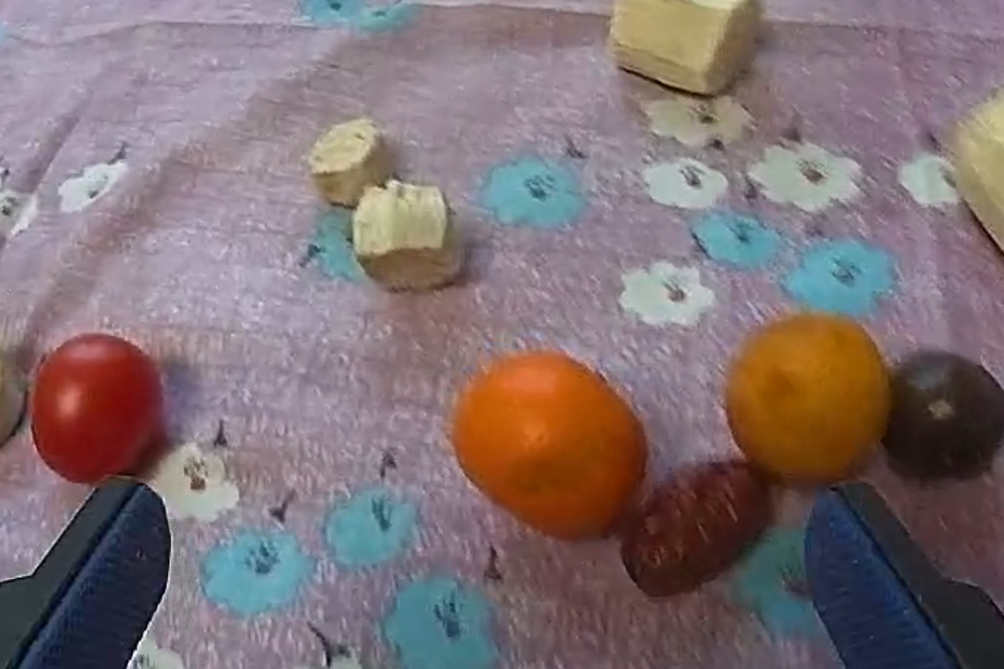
(1) Is the claim 'the dark round fruit located at column 947, row 425 is not on the left side of the photo' correct? Format: JSON
Solution: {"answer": "yes"}
(2) If the image is turned a quarter turn clockwise, does the tangerine located at column 546, row 438 end up higher or lower than the dark round fruit located at column 947, row 425? Format: JSON
Solution: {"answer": "higher"}
(3) If the tomato located at column 96, row 417 were shoved sideways into the tangerine located at column 546, row 438, which side of the tomato located at column 96, row 417 would take the hit, left or right, as the camera sees it? Format: JSON
Solution: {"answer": "right"}
